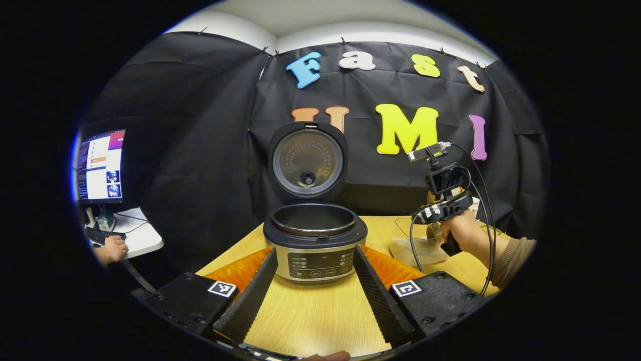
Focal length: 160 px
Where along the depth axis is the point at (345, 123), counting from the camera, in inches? 28 in
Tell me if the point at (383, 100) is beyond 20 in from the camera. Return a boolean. true
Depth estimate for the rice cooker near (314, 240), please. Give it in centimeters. 24 cm
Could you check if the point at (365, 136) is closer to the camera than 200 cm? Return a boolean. true
